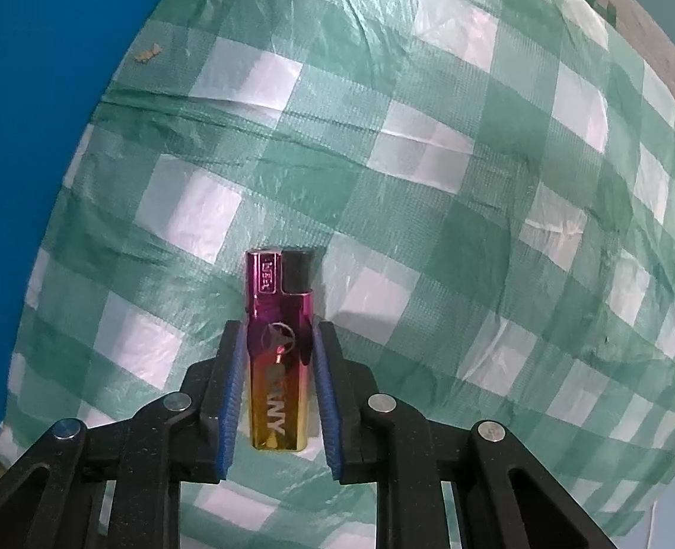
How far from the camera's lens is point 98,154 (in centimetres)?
11.4

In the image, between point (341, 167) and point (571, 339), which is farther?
point (571, 339)

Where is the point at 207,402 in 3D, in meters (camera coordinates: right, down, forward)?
(-0.029, 0.030, 0.078)

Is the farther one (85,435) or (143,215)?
(143,215)

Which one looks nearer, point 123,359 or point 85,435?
point 85,435

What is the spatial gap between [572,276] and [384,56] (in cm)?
12.1

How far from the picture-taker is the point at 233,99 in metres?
0.12

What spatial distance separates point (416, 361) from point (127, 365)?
0.12 metres

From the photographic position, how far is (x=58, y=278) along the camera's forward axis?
12.1 centimetres

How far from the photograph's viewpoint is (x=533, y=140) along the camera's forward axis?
12.8cm

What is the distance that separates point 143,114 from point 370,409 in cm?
12.5

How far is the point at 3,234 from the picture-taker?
0.294 feet

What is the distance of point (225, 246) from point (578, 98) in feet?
0.55

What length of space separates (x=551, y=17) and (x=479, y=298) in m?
0.13

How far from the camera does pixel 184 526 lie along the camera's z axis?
14.8cm

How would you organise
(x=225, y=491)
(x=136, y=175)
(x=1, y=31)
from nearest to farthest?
(x=1, y=31) → (x=136, y=175) → (x=225, y=491)

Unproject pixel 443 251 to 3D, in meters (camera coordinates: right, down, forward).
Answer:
(0.040, -0.008, 0.132)

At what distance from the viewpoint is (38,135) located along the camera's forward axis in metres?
0.09

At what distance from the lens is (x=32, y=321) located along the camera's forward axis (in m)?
0.12

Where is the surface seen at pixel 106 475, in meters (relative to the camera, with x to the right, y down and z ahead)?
(-0.048, 0.046, 0.060)

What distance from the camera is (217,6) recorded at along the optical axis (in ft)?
0.35

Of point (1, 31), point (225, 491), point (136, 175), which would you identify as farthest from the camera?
point (225, 491)

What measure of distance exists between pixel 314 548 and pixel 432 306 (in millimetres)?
142
